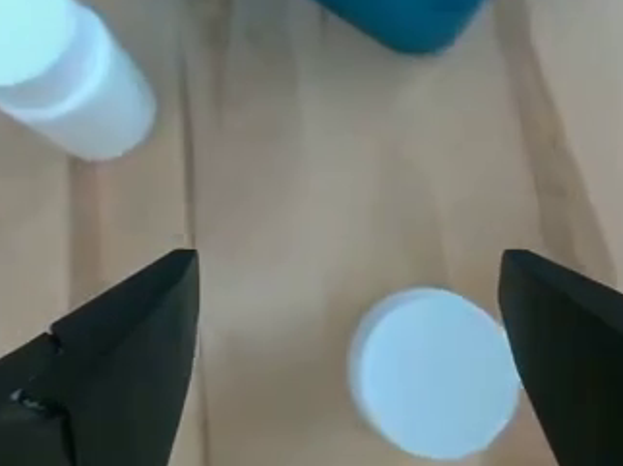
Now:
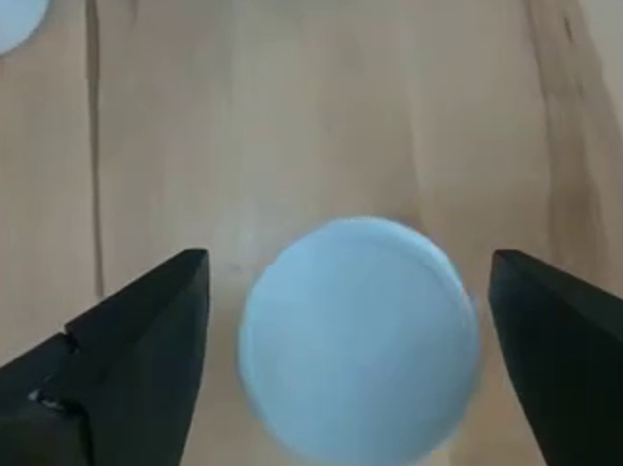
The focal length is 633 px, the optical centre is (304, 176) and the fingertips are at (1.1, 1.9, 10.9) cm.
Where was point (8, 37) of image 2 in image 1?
[122, 145]
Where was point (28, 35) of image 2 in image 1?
[136, 143]
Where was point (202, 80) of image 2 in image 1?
[277, 178]
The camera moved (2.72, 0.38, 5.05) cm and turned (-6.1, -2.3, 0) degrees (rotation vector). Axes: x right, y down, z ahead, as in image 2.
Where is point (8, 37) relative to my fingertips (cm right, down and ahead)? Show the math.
Same point in image 1: (122, 145)
Lens distortion: small
Corrected for the turn = (122, 145) rotated by (6.1, 2.3, 0) degrees = (147, 78)
Parallax in x = 147 - 8 = 139 px
Pixels from centre = 147 - 304 = -157 px
Depth = (focal length * move right - pixels from centre * move ahead) / parallax = (633 * 2.72 - (-157) * 5.05) / 139 = (1721.76 - (-792.85)) / 139 = 2514.61 / 139 = 18.1 cm
Right of the camera = (x - centre x) * depth / focal length = (8 - 304) * 18.1 / 633 = -8.5 cm
Down from the camera = (y - centre y) * depth / focal length = (37 - 176) * 18.1 / 633 = -4.0 cm
From the fingertips = (right, down, depth) - fingertips = (-8.5, -4.0, 18.1) - (1.1, 1.9, 10.9) = (-9.6, -5.9, 7.2) cm
Between the fingers? no
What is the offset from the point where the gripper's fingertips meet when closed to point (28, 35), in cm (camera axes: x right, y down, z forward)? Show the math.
Same point in image 1: (136, 143)
Lens distortion: small
Corrected for the turn = (136, 143) rotated by (6.1, 2.3, 0) degrees = (161, 75)
Parallax in x = 161 - 28 = 133 px
Pixels from centre = 161 - 304 = -143 px
Depth = (focal length * move right - pixels from centre * move ahead) / parallax = (633 * 2.72 - (-143) * 5.05) / 133 = (1721.76 - (-722.15)) / 133 = 2443.91 / 133 = 18.4 cm
Right of the camera = (x - centre x) * depth / focal length = (28 - 304) * 18.4 / 633 = -8.0 cm
Down from the camera = (y - centre y) * depth / focal length = (35 - 176) * 18.4 / 633 = -4.1 cm
From the fingertips = (right, down, depth) - fingertips = (-8.0, -4.1, 18.4) - (1.1, 1.9, 10.9) = (-9.1, -6.0, 7.5) cm
Between the fingers? no
